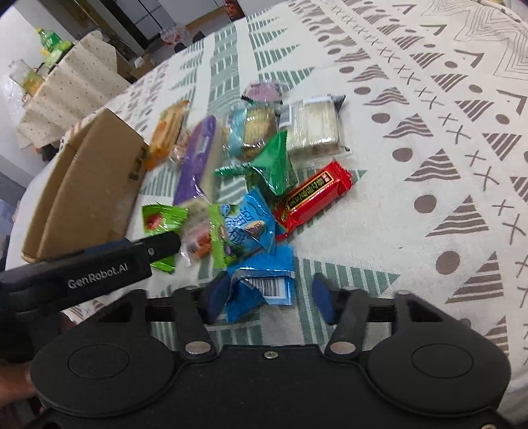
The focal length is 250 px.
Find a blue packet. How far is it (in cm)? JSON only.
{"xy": [243, 230], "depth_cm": 16.0}
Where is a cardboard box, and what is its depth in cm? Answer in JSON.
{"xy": [85, 206], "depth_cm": 20.8}
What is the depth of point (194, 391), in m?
0.04
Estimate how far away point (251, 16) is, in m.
0.42
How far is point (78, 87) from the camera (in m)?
0.61
